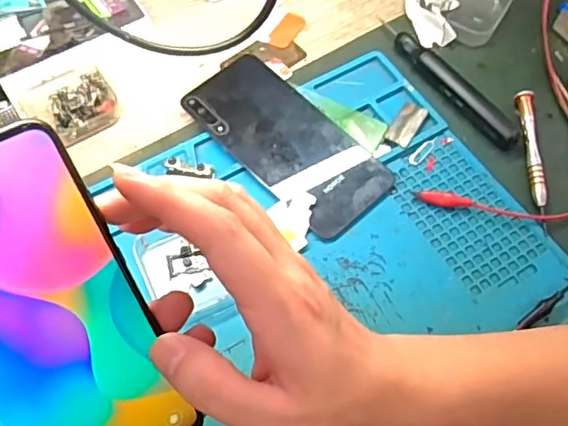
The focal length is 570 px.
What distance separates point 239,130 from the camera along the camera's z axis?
416mm

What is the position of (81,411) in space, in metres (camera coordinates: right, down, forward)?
(-0.084, 0.083, 0.232)

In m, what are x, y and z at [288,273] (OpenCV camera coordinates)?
(0.002, 0.026, 0.234)

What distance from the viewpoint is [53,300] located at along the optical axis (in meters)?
0.223

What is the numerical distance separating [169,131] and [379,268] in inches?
7.26

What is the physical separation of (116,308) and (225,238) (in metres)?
0.061

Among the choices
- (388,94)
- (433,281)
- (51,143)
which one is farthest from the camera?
(388,94)

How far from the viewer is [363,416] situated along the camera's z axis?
0.247 meters

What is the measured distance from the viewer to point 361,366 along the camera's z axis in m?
0.249

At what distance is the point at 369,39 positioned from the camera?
0.473 meters

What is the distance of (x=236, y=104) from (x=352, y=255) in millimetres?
143

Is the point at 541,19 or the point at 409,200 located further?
the point at 541,19

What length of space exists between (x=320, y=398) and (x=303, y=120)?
23.8cm

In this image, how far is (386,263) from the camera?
14.64 inches

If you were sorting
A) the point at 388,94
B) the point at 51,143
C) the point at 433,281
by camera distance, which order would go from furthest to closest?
1. the point at 388,94
2. the point at 433,281
3. the point at 51,143

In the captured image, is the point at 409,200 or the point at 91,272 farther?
the point at 409,200

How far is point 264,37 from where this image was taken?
1.556ft

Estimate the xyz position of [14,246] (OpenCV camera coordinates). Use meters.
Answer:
(-0.101, 0.013, 0.214)

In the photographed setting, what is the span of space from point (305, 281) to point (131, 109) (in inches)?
10.04

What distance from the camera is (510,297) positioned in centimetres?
35.6

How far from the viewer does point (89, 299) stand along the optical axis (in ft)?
0.758

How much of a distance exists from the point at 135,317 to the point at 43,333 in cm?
3.7

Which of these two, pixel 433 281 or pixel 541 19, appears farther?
pixel 541 19
